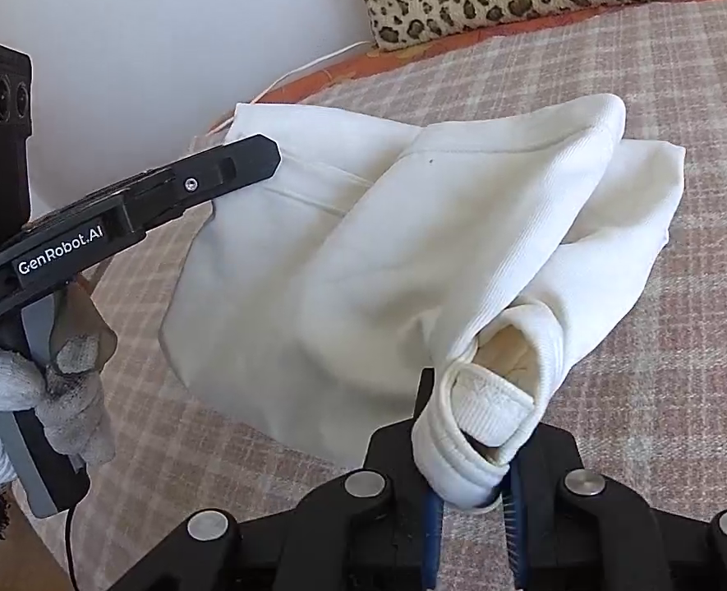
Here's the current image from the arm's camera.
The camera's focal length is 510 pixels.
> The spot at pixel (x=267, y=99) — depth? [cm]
68.3 cm
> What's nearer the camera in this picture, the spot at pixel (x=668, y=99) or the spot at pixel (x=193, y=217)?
the spot at pixel (x=668, y=99)
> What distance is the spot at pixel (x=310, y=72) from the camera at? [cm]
65.8 cm
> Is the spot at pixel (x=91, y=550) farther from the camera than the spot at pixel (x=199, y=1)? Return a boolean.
false
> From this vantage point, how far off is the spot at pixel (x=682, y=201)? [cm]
22.4 cm
